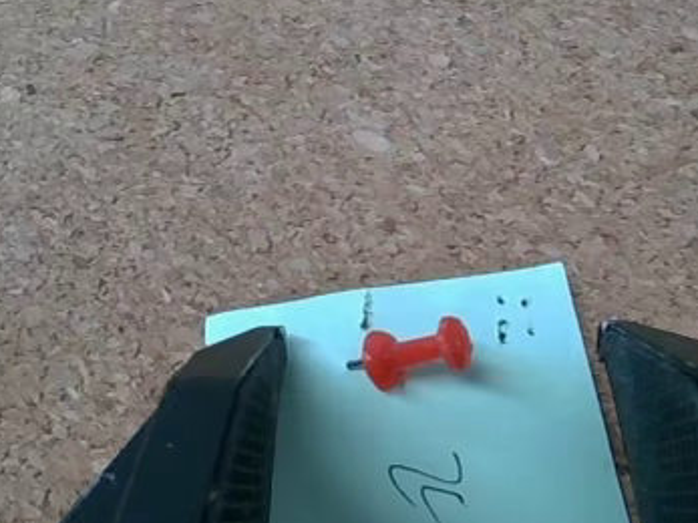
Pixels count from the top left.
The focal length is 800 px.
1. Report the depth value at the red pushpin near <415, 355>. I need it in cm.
10.6 cm
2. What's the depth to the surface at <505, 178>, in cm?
12.2 cm
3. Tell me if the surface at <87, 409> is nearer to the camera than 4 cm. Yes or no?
no
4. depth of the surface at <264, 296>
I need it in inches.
4.5 in
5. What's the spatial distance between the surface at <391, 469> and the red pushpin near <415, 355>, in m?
0.016 m
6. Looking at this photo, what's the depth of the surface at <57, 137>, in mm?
136 mm
